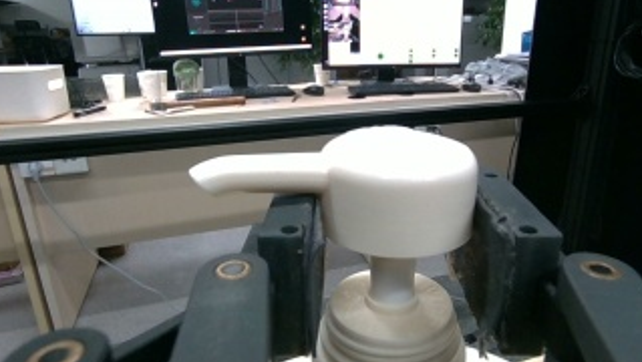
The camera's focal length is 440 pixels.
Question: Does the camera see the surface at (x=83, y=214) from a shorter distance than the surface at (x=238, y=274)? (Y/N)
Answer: N

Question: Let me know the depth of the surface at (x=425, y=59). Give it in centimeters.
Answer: around 178 cm

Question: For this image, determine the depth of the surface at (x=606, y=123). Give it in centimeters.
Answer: around 117 cm

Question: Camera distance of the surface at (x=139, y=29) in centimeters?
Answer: around 398 cm

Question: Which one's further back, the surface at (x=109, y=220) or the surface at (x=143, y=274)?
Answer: the surface at (x=143, y=274)

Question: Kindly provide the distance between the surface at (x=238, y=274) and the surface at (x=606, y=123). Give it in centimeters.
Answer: around 138 cm

